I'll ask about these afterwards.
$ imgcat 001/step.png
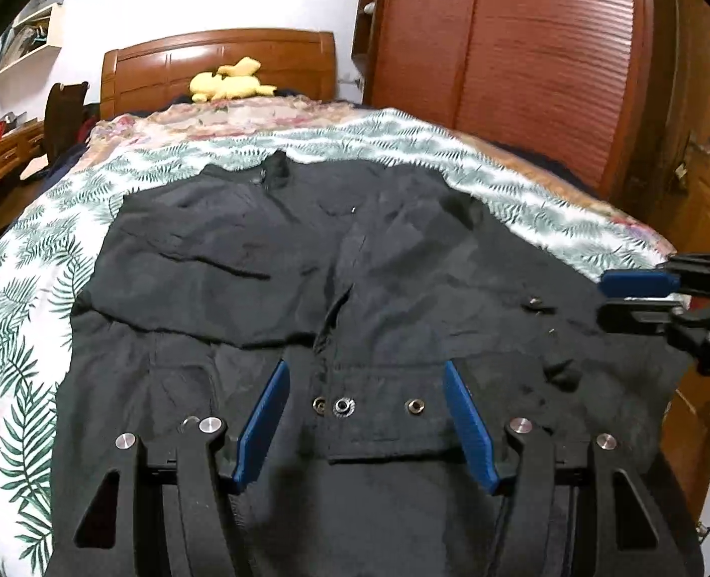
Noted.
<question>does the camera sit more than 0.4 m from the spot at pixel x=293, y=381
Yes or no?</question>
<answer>no</answer>
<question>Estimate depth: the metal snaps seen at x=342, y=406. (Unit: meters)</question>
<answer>0.158</answer>
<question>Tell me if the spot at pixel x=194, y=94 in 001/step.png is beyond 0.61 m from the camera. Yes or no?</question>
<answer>yes</answer>
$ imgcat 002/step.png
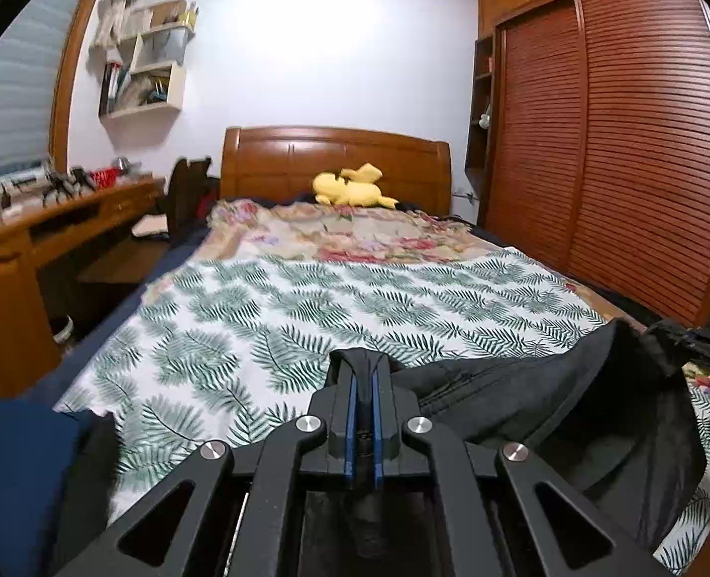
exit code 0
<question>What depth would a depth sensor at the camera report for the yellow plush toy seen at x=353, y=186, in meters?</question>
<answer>1.623</answer>
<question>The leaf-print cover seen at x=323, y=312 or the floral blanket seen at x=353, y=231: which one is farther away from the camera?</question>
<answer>floral blanket</answer>
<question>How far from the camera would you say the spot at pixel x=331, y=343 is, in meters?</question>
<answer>0.540</answer>
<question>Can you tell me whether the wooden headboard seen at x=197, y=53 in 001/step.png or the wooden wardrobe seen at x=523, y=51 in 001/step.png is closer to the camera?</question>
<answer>wooden wardrobe</answer>
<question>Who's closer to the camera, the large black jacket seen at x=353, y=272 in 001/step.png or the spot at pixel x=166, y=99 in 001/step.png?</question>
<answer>large black jacket seen at x=353, y=272 in 001/step.png</answer>
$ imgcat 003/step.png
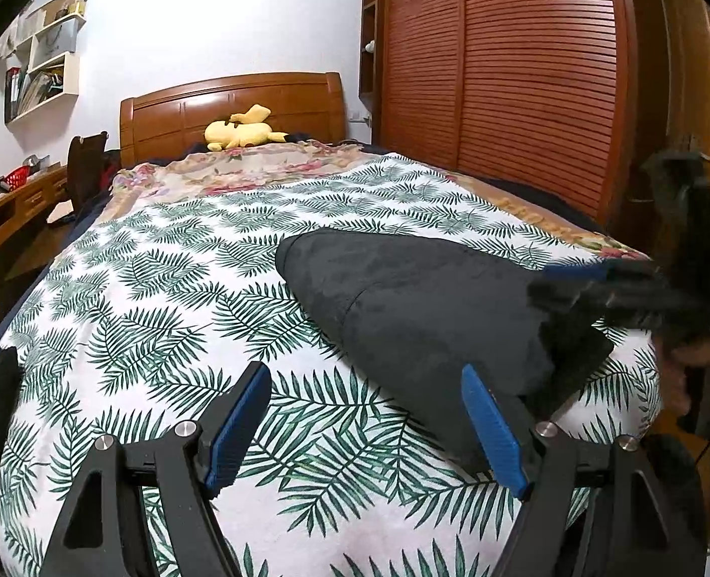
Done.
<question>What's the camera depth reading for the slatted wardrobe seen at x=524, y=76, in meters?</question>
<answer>0.706</answer>
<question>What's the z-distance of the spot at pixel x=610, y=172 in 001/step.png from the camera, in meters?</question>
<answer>0.580</answer>
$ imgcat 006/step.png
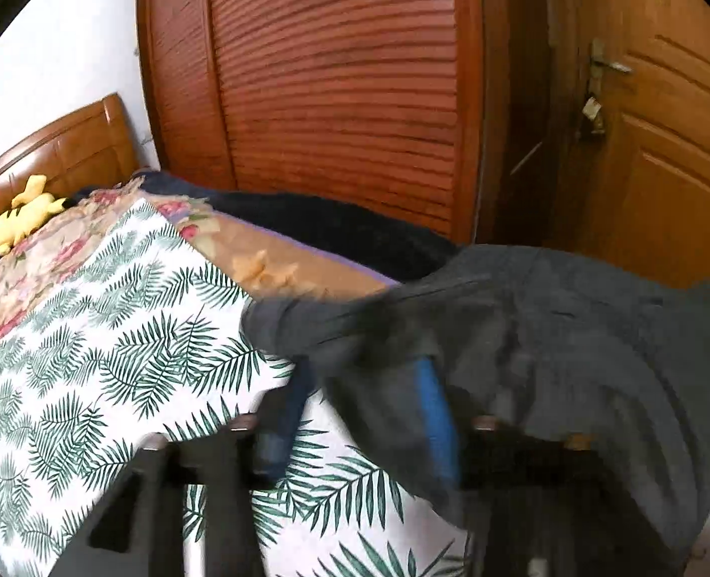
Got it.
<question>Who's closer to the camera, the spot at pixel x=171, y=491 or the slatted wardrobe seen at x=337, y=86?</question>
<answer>spot at pixel x=171, y=491</answer>
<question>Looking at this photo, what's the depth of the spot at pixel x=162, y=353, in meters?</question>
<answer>0.357</answer>
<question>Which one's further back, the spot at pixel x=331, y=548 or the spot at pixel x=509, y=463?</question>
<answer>spot at pixel x=331, y=548</answer>
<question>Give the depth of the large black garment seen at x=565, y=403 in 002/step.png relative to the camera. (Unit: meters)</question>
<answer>0.127</answer>
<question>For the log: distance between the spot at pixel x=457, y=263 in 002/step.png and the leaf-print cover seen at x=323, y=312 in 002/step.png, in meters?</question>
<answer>0.585</answer>
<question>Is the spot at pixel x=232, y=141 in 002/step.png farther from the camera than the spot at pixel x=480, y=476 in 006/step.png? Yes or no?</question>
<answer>yes</answer>
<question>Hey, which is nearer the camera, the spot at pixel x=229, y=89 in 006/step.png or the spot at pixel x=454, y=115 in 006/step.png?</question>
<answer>spot at pixel x=454, y=115 in 006/step.png</answer>
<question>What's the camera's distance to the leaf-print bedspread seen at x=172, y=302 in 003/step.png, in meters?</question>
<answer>0.401</answer>
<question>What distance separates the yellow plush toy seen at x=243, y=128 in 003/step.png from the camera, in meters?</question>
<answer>1.449</answer>
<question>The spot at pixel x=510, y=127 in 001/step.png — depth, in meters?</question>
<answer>0.831</answer>
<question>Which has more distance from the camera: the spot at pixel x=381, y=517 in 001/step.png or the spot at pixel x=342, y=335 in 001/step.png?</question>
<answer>spot at pixel x=342, y=335 in 001/step.png</answer>
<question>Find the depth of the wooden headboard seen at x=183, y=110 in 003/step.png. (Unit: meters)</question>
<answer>1.385</answer>
